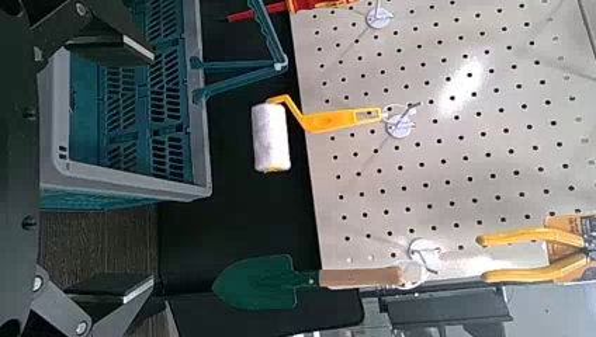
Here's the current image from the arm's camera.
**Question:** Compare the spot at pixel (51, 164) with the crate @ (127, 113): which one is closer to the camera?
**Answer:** The spot at pixel (51, 164)

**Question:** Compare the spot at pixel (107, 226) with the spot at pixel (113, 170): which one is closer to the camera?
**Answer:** The spot at pixel (113, 170)

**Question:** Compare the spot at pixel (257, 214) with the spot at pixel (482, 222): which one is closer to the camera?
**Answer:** The spot at pixel (482, 222)

